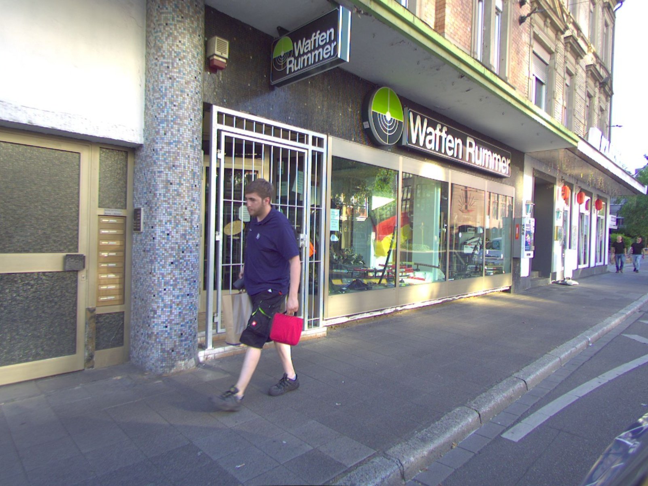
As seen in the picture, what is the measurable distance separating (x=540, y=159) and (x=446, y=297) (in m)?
6.51

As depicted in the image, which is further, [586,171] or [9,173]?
[586,171]

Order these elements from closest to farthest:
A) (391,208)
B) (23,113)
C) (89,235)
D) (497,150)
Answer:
(23,113)
(89,235)
(391,208)
(497,150)

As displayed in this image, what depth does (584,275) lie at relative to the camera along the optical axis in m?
15.8

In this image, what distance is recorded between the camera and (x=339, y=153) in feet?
18.6

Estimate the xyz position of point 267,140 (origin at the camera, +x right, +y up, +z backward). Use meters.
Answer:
(-0.67, 1.18, -4.79)

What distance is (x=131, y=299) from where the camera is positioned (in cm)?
417

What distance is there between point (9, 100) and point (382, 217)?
20.0 feet

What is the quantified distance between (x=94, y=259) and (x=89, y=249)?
12 centimetres

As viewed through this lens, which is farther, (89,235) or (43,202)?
(89,235)

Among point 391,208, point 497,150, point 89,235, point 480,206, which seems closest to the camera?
point 89,235

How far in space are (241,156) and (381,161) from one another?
7.27 ft

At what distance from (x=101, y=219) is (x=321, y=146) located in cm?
285

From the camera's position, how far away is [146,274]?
156 inches

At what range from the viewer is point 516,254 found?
10.6 m

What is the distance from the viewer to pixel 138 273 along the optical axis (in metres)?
4.14

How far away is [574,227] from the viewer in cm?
1505

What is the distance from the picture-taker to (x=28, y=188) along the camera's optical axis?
3523 mm

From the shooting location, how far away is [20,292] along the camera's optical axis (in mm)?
3489

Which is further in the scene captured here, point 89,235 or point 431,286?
point 431,286

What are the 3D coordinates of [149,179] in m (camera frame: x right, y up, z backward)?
(-1.76, 0.62, -3.96)

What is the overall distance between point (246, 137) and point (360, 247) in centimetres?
399

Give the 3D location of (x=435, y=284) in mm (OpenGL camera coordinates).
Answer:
(2120, -757, -7747)
